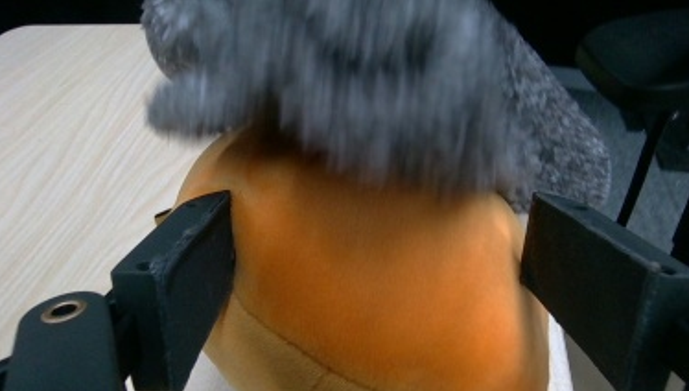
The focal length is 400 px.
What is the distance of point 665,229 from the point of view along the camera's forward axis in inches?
38.39

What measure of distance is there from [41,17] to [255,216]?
1.504 meters

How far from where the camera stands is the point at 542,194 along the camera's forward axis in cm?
9.4

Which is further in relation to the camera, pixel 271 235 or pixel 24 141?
pixel 24 141

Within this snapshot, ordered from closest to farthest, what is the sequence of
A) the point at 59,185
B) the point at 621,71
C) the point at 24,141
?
1. the point at 621,71
2. the point at 59,185
3. the point at 24,141

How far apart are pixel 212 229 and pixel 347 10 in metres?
0.052

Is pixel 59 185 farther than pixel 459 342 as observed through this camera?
Yes

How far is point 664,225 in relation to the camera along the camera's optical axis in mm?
983

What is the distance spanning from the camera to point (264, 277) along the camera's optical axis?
8.8 cm

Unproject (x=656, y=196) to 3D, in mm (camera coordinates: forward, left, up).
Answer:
(1043, -821, -2)

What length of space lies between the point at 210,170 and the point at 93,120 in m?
0.316

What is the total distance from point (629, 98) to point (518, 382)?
246 mm

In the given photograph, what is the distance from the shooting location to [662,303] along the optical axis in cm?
6.4

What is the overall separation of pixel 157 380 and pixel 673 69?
1.055 ft

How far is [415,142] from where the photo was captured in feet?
0.247

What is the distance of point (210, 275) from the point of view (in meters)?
0.081

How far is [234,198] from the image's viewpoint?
91mm

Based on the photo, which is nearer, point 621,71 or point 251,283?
point 251,283

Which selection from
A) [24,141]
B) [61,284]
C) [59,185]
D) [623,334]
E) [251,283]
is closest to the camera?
[623,334]

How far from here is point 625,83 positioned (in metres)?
0.255

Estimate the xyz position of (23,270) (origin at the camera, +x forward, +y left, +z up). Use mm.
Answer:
(243, 197, -46)

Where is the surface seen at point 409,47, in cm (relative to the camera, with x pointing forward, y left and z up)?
(7.8, -1.3, 2.9)
